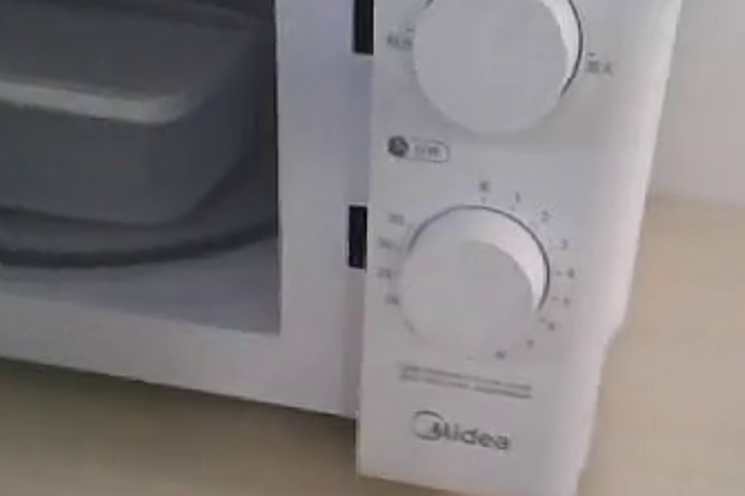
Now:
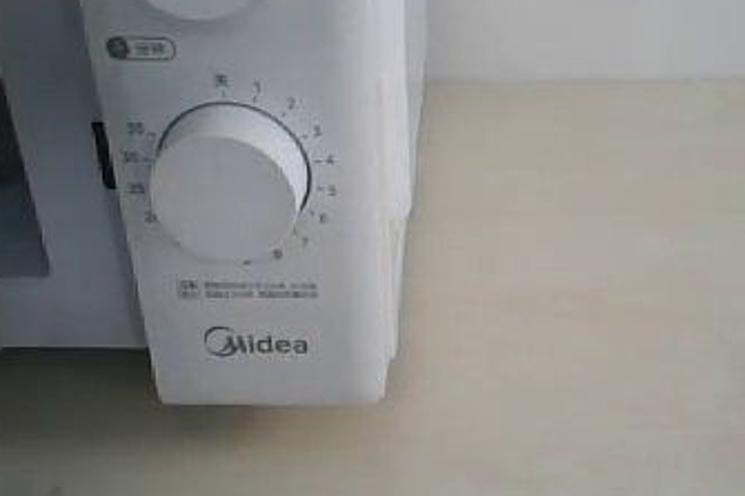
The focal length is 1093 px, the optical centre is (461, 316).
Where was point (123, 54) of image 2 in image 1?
[401, 152]
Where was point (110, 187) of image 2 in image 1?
[355, 266]
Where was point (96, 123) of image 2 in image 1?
[356, 207]
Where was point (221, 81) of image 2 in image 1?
[484, 187]
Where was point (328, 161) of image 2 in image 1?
[568, 273]
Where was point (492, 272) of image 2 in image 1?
[684, 397]
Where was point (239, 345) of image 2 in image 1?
[444, 432]
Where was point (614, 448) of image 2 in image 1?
out of view
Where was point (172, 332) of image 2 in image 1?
[384, 409]
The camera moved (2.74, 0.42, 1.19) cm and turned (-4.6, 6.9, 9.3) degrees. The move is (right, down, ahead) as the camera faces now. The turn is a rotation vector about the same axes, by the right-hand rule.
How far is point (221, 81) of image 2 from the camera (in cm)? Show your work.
Match in image 1: (484, 187)
Lens distortion: small
Without the rotation = (484, 187) rotated by (4.6, -6.9, -9.3) degrees = (323, 105)
Shift in x = 323 - 221 = 102 px
Pixels from centre = 323 - 461 = -138 px
Depth = (focal length * move right - pixels from centre * move ahead) / shift = (1093 * 2.74 - (-138) * 1.19) / 102 = (2994.82 - (-164.22)) / 102 = 3159.04 / 102 = 31.0 cm
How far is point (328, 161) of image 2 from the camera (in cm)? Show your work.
Match in image 1: (568, 273)
Lens distortion: small
Without the rotation = (568, 273) rotated by (4.6, -6.9, -9.3) degrees = (421, 179)
Shift in x = 421 - 328 = 93 px
Pixels from centre = 421 - 461 = -40 px
Depth = (focal length * move right - pixels from centre * move ahead) / shift = (1093 * 2.74 - (-40) * 1.19) / 93 = (2994.82 - (-47.6)) / 93 = 3042.42 / 93 = 32.7 cm
